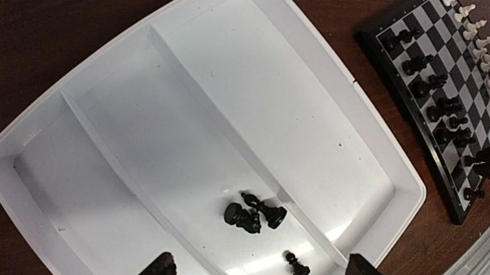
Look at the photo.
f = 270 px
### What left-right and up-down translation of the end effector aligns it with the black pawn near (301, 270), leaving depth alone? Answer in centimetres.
3.3 centimeters to the right and 10.7 centimeters down

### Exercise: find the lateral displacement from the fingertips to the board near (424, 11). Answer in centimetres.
22.3 centimeters to the right

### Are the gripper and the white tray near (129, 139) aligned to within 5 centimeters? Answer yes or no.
no

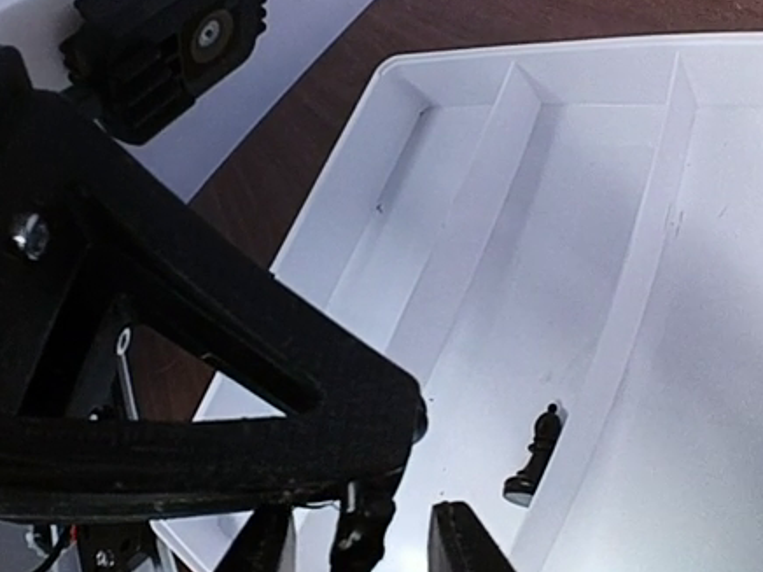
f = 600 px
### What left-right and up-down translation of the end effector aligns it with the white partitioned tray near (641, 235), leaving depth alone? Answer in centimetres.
9.9 centimeters to the right and 0.4 centimeters up

